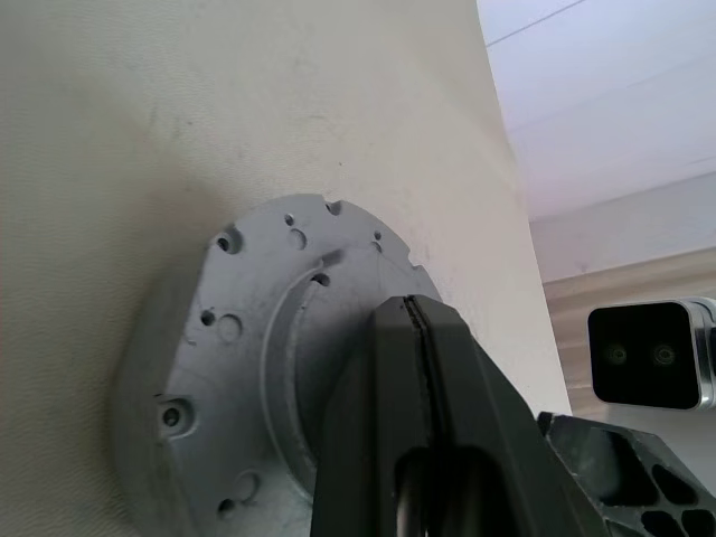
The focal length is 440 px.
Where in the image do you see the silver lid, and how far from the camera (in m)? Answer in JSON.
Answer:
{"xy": [241, 368], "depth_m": 0.079}

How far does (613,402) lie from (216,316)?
0.549 ft

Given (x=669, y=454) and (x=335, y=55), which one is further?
(x=335, y=55)

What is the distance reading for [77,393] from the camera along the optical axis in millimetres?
78

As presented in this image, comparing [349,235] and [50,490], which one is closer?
[50,490]

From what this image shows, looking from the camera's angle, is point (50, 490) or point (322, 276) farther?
point (322, 276)

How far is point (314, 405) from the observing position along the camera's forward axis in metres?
0.085

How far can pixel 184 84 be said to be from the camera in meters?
0.115

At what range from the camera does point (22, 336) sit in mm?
72

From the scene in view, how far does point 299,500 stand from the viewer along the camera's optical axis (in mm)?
79

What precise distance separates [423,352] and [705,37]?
3.081 feet

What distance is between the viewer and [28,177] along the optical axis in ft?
0.255

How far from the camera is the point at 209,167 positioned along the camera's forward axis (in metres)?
0.116

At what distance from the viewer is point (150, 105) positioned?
0.342ft

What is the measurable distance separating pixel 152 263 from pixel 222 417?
41 mm

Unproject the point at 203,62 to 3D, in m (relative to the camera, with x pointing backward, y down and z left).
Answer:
(-0.122, -0.062, 0.044)

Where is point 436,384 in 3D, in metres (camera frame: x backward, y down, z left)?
(-0.069, 0.016, -0.012)

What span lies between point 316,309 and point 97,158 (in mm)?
55
